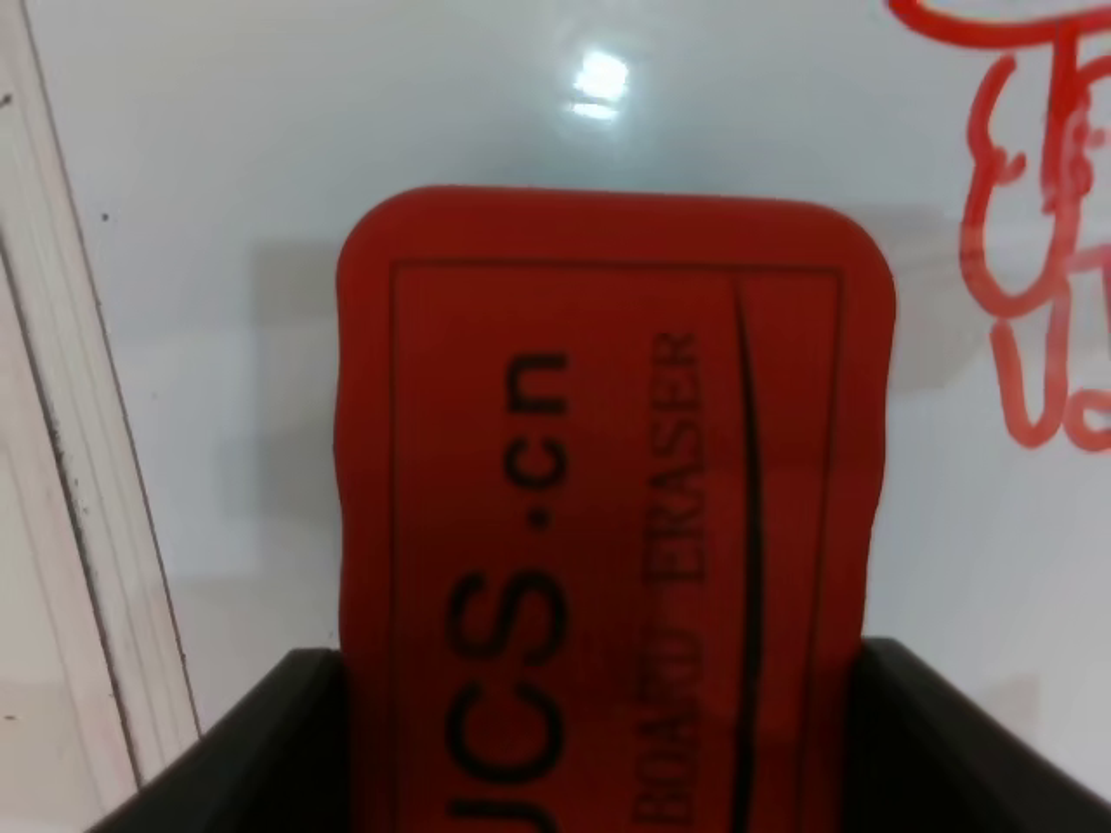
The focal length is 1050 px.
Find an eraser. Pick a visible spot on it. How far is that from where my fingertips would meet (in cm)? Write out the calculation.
Where the fingertips would meet: at (594, 679), depth ≈ 12.4 cm
Eraser: at (610, 486), depth ≈ 11.0 cm
Forward = object depth - fingertip depth = 11.0 - 12.4 = -1.4 cm
Right of the fingertips ≈ 0.1 cm
Down from the fingertips ≈ -2.3 cm
Total distance = sqrt(forward^2 + right^2 + down^2) = sqrt((-1.4)^2 + 0.1^2 + (-2.3)^2) = 2.7 cm
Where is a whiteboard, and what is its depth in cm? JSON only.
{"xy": [521, 103], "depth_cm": 14.6}
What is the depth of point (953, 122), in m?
0.150
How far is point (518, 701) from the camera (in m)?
0.114
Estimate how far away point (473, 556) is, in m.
0.112
